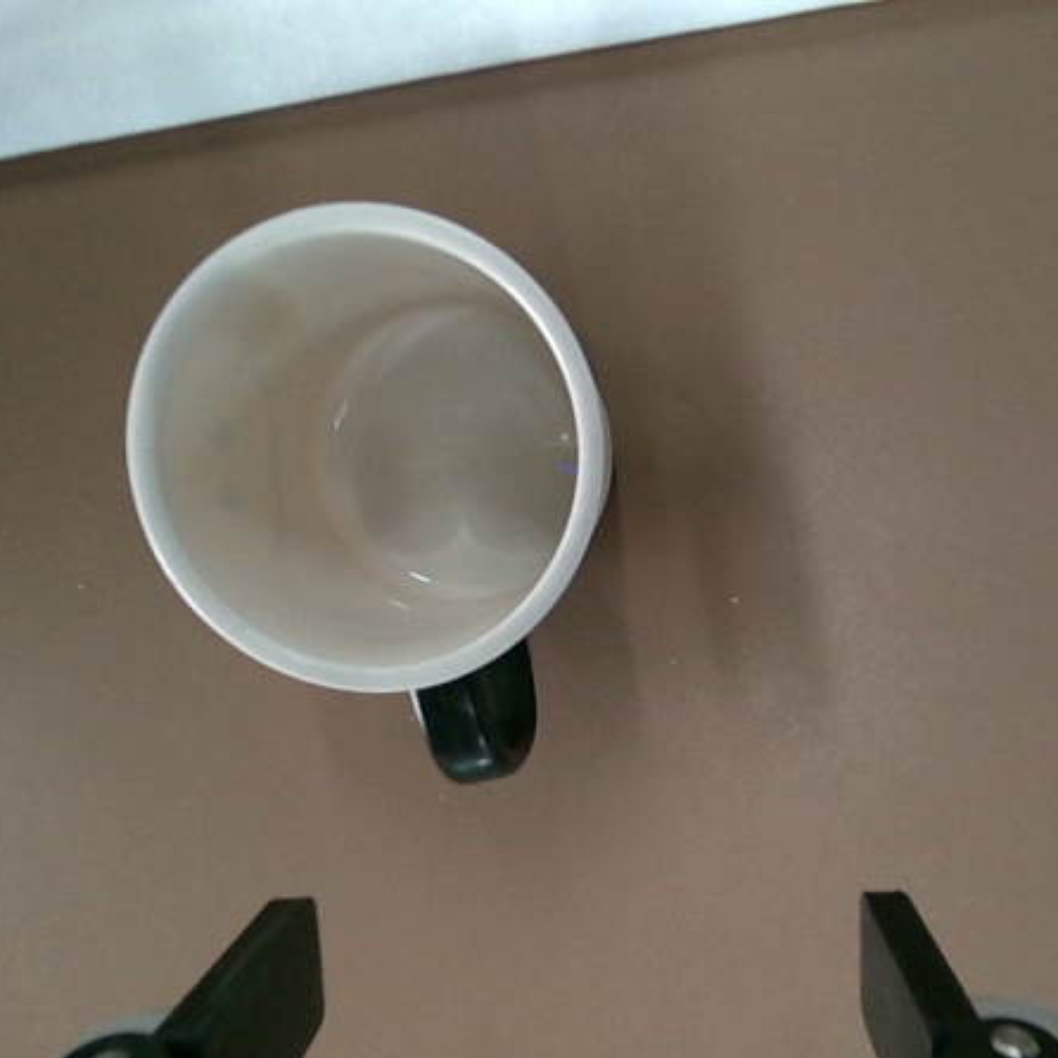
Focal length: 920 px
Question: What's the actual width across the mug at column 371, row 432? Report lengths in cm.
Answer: Close to 9.7 cm.

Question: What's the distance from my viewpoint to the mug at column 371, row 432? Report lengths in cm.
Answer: I'd say 26.5 cm.

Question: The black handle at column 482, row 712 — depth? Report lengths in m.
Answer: The black handle at column 482, row 712 sits about 0.211 m away.

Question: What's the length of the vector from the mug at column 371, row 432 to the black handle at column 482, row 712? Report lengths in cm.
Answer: Roughly 10.1 cm in a straight line.

